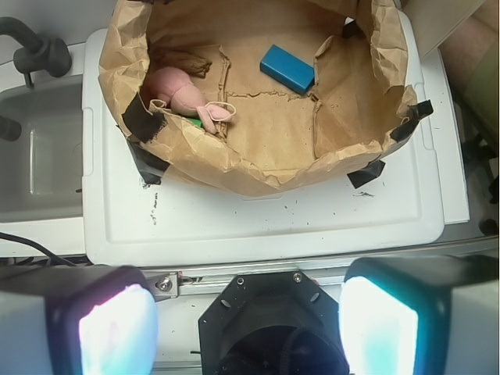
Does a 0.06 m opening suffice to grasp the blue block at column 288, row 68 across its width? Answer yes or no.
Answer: yes
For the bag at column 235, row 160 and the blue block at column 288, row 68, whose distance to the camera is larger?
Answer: Of the bag at column 235, row 160 and the blue block at column 288, row 68, the more distant from the viewpoint is the blue block.
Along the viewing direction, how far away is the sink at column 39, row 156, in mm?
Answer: In camera coordinates, the sink at column 39, row 156 has a depth of 383 mm.
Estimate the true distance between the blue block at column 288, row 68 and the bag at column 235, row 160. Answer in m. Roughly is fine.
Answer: Measured point to point, the blue block at column 288, row 68 and the bag at column 235, row 160 are 0.18 m apart.
